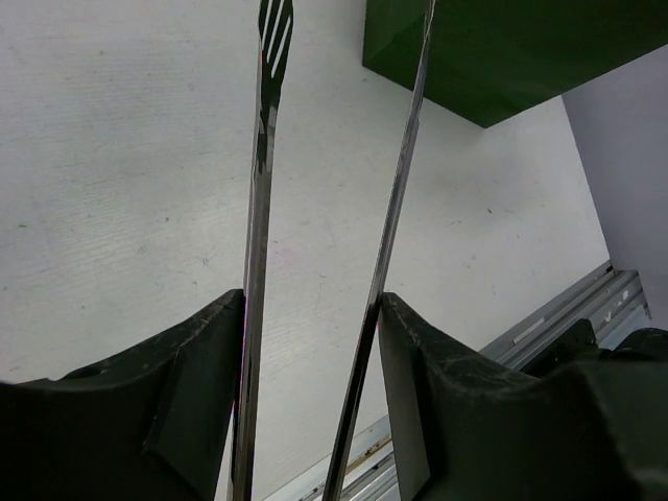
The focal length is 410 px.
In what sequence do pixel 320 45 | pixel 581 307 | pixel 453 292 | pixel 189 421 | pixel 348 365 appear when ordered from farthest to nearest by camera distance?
pixel 581 307
pixel 453 292
pixel 320 45
pixel 348 365
pixel 189 421

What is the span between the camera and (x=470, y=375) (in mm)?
74

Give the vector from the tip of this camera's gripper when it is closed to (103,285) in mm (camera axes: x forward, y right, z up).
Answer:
(150, -158, -6)

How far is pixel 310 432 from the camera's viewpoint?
0.369 meters

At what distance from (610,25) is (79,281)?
0.492m

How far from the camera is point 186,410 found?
0.085 metres

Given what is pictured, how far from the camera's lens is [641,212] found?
677 millimetres

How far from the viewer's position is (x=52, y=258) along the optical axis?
284mm

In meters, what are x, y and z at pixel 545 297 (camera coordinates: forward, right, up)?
(0.579, 0.312, -0.062)

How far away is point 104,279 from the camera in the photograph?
0.300 meters

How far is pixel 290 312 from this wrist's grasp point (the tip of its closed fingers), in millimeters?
229

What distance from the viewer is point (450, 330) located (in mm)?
474

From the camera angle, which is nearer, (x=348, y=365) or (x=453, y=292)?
(x=348, y=365)

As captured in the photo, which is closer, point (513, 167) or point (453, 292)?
point (453, 292)

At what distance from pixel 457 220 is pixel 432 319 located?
0.129m

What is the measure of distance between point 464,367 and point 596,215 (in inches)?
29.53

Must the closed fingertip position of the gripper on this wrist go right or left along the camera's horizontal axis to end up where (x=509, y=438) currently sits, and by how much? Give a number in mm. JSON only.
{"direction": "right", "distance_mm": 26}

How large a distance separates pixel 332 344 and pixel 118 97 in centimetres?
27.9

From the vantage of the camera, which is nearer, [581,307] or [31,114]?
[31,114]

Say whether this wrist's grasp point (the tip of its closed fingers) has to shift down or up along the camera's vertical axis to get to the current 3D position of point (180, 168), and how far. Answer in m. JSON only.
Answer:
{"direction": "up", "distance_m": 0.088}

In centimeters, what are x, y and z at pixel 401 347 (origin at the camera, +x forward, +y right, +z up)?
(9.6, 1.8, -2.2)

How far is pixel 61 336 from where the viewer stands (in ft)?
0.924

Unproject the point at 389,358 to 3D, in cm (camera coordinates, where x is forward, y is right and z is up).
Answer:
(11.3, 1.8, -2.9)

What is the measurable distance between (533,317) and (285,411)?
1.252ft

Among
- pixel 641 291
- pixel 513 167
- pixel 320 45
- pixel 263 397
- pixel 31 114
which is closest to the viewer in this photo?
pixel 31 114

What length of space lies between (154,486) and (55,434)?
0.033 metres

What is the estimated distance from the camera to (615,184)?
69.1 cm
